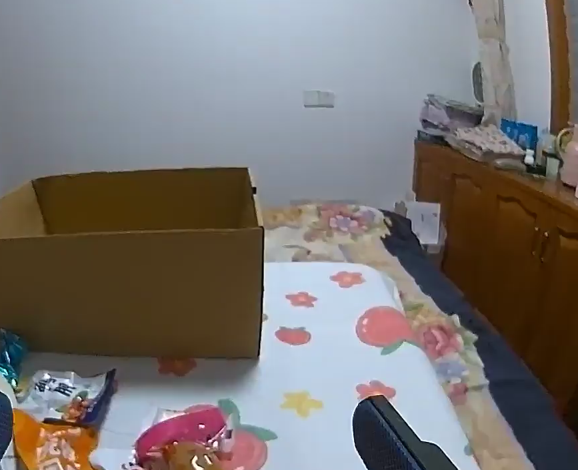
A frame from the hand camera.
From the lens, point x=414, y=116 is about 226.5 centimetres away.
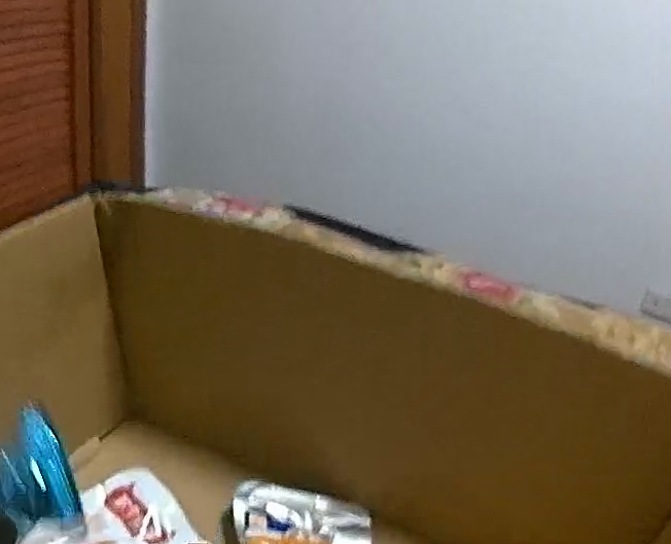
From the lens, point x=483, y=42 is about 175.8 centimetres away.
